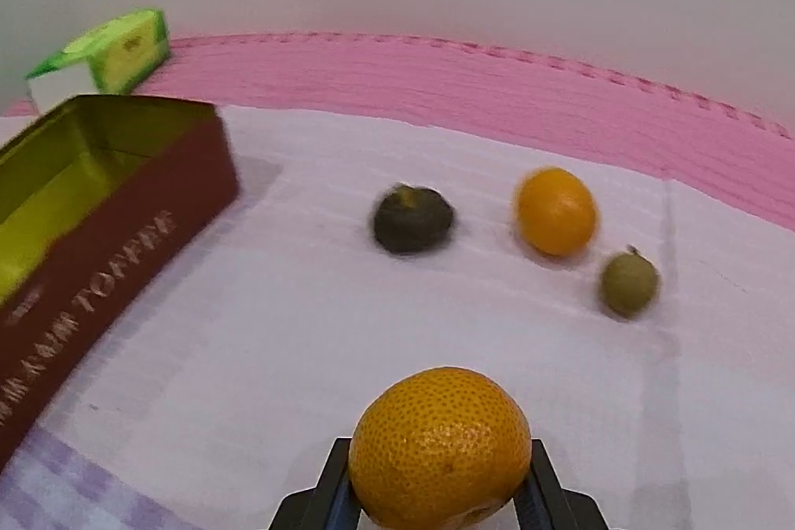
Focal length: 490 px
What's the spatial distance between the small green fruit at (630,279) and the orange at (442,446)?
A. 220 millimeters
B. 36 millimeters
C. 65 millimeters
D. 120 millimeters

D

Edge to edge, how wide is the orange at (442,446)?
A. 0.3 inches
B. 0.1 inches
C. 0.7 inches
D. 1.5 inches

D

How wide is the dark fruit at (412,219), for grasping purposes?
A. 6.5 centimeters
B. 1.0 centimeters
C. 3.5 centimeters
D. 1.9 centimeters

C

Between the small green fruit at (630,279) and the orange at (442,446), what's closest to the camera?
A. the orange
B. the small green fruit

A

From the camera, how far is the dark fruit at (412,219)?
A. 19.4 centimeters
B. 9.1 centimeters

A

